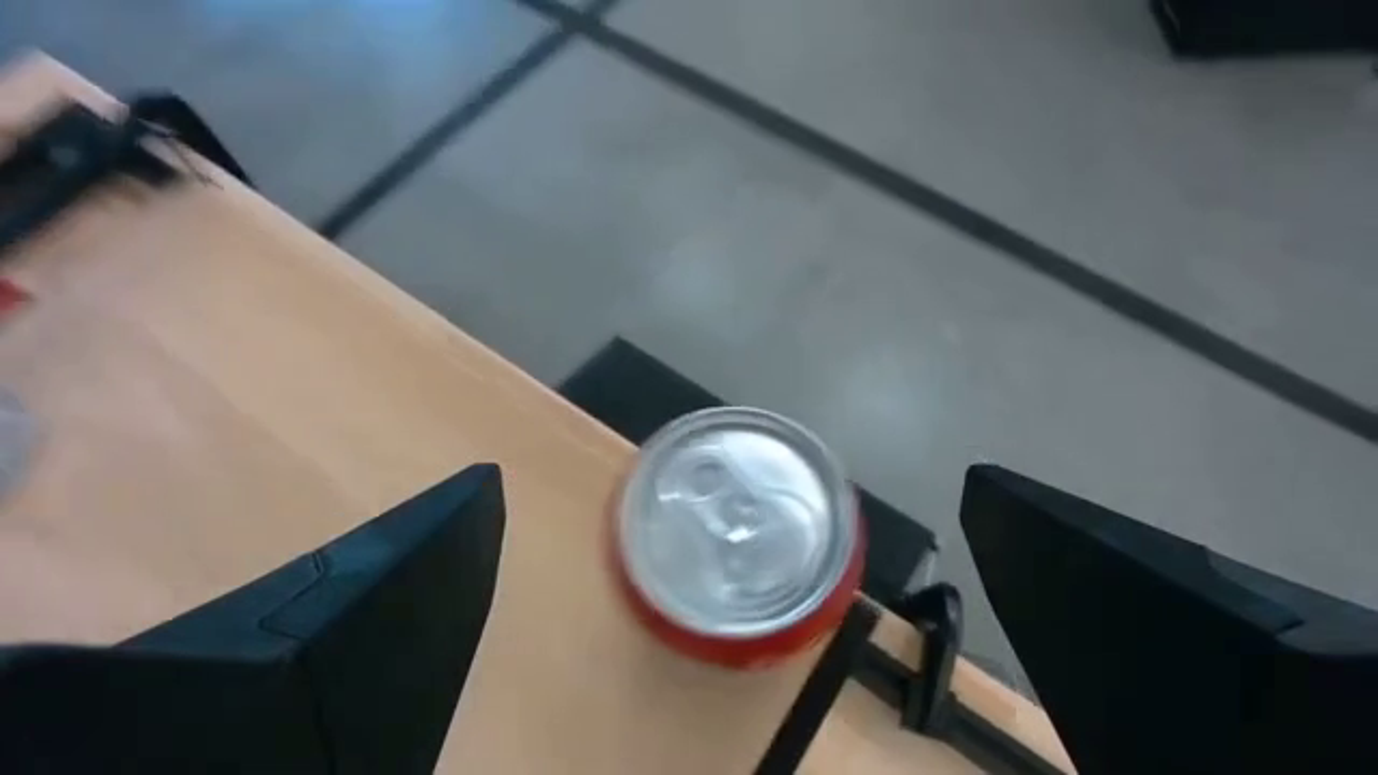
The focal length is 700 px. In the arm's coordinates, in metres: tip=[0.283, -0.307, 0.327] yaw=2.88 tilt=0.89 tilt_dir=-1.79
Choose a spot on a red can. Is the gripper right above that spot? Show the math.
Red can: pixel (739, 539)
Spot straight below the gripper: (744, 588)
Offset right in the image ~ -0.001 m
Offset up in the image ~ 0.011 m
Image right, in the arm's axes = (cos(yaw), sin(yaw)) = (cos(2.88), sin(2.88)) = (-0.966, 0.259)
Image up, in the arm's axes = (-sin(yaw), cos(yaw)) = (-0.259, -0.966)
Move = offset right * image right + offset up * image up = -0.001 * (-0.966, 0.259) + 0.011 * (-0.259, -0.966) = (-0.002, -0.011) m
New position = tip + move = (0.283, -0.307) + (-0.002, -0.011) = (0.281, -0.318) m
Distance to move = sqrt((-0.002)**2 + (-0.011)**2) = 0.011 m
Lined up (within 0.02 m)? 0.011 < 0.02, so yes
